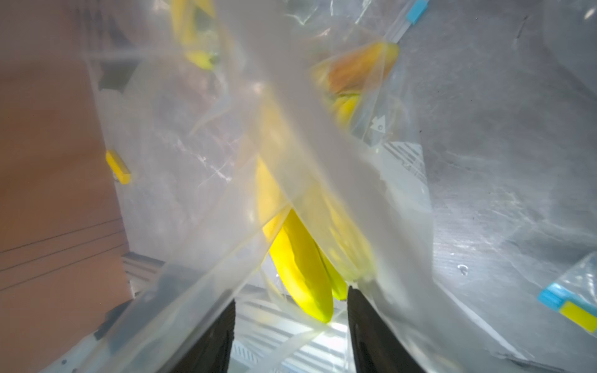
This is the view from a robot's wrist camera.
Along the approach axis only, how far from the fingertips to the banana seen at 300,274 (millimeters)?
52 mm.
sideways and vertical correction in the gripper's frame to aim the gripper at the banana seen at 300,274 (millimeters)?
Right 5 mm, down 43 mm.
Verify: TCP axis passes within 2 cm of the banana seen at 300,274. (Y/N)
N.
